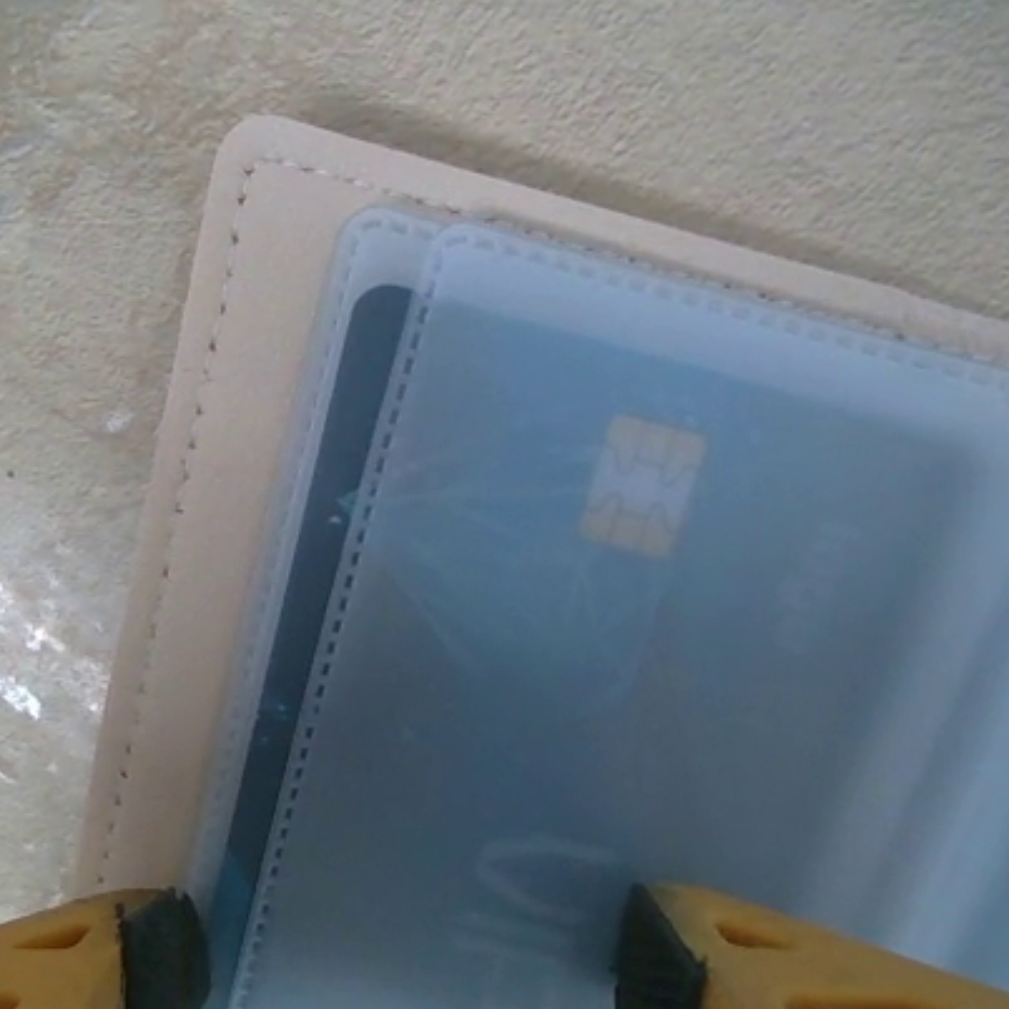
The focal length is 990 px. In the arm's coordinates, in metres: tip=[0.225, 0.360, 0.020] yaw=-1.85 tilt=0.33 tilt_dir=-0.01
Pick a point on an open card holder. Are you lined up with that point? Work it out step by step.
Open card holder: pixel (181, 558)
Spot straight below the gripper: (406, 912)
Gap right in the image ≈ -0.023 m
Gap up in the image ≈ 0.035 m
Image right, in the arm's axes = (cos(yaw), sin(yaw)) = (cos(-1.85), sin(-1.85)) = (-0.276, -0.961)
Image up, in the arm's axes = (-sin(yaw), cos(yaw)) = (0.961, -0.276)
Move = gap right · image right + gap up · image up = -0.023 · (-0.276, -0.961) + 0.035 · (0.961, -0.276) = (0.040, 0.012) m
New position = tip + move = (0.225, 0.360) + (0.040, 0.012) = (0.265, 0.372) m
Length of the move = √(0.040² + 0.012²) = 0.042 m
Lined up (within 0.02 m)? 0.042 ≥ 0.02, so no
